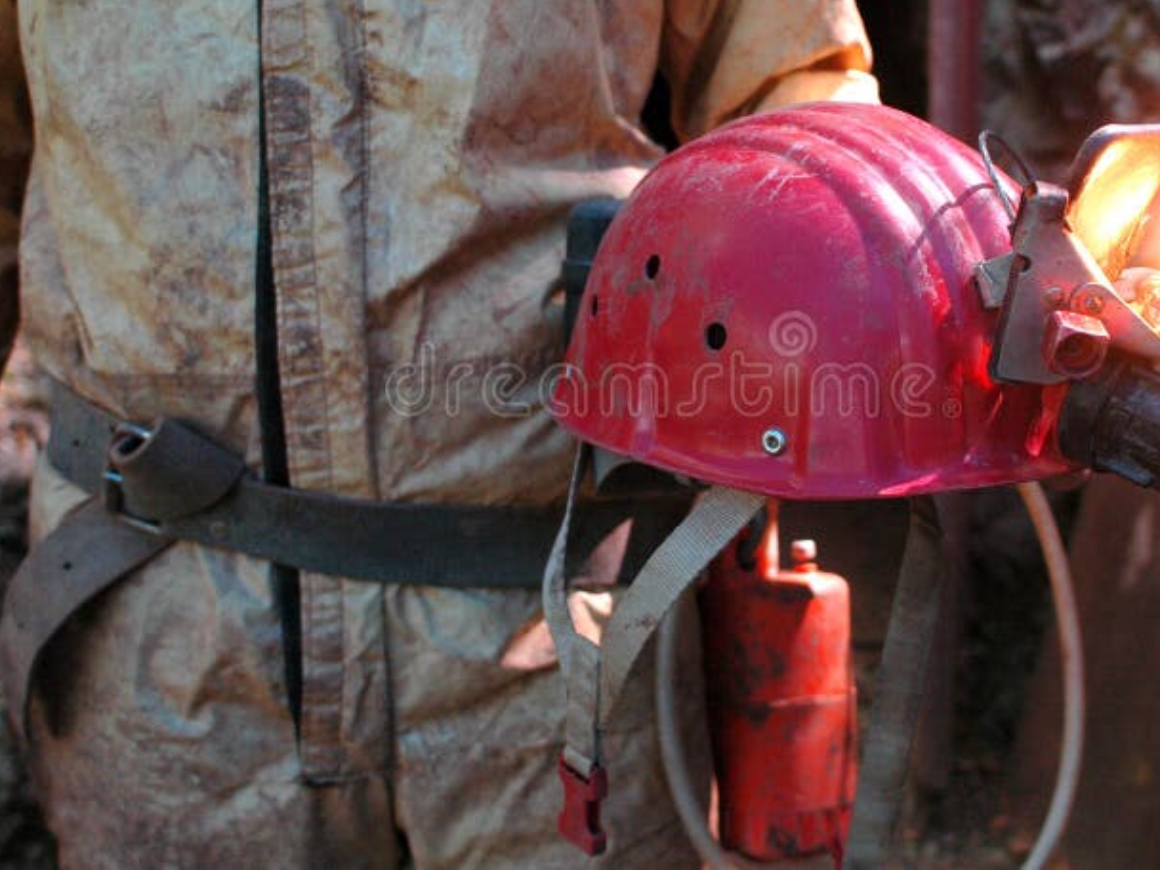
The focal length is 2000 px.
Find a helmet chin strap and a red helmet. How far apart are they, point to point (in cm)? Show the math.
Helmet chin strap: pixel (622, 640), depth ≈ 100.8 cm
Red helmet: pixel (807, 317), depth ≈ 95.9 cm
Offset in the image plane ≈ 18.5 cm
Depth offset = 100.8 - 95.9 = 4.9 cm
Total distance = √(offset in the image plane² + depth offset²) = √(18.5² + 4.9²) = 19.1 cm
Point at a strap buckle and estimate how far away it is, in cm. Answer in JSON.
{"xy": [113, 477], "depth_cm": 113.4}
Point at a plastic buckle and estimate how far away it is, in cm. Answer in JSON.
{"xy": [582, 807], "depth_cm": 105.1}
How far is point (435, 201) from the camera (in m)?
1.089
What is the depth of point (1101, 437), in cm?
95.6
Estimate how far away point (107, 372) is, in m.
1.131
